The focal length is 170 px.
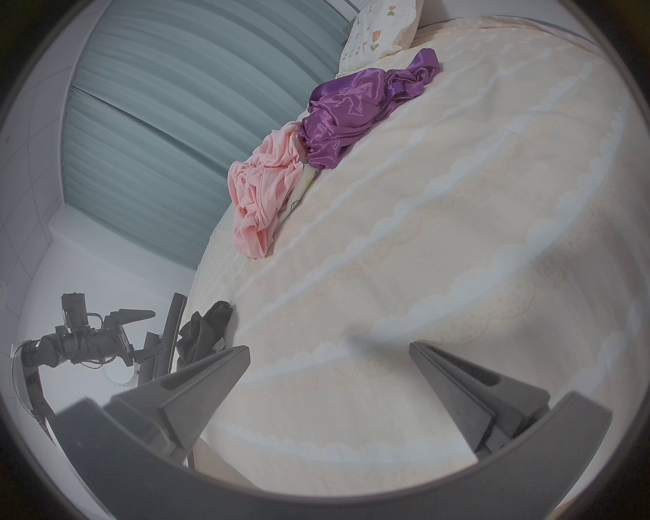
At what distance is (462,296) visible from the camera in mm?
81

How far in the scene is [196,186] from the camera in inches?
56.20

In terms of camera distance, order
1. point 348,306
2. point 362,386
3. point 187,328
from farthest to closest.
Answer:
point 187,328
point 348,306
point 362,386

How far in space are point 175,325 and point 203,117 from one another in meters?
2.40

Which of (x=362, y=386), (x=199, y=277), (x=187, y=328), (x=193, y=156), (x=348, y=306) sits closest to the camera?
(x=362, y=386)

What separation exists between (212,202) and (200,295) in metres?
1.32

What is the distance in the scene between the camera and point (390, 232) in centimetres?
13.5

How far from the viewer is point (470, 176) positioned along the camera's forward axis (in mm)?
97

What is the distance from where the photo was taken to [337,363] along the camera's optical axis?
12.0 centimetres

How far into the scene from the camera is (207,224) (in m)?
1.80

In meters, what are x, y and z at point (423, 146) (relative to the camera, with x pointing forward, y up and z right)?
(0.140, 0.113, 0.097)

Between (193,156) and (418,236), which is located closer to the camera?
(418,236)

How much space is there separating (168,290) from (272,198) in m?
2.73

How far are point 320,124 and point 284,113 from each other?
1297 millimetres

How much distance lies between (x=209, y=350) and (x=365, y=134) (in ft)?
1.44

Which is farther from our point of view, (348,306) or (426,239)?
(348,306)

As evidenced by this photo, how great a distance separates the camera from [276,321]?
19.8 centimetres

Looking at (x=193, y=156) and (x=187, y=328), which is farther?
(x=193, y=156)

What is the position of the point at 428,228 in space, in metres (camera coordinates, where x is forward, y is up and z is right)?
(0.111, 0.023, 0.073)

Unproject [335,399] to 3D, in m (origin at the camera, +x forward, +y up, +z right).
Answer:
(0.107, -0.101, 0.008)

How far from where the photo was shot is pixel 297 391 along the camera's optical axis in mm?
133

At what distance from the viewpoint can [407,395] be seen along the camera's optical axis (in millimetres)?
79

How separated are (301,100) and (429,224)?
1.51 meters
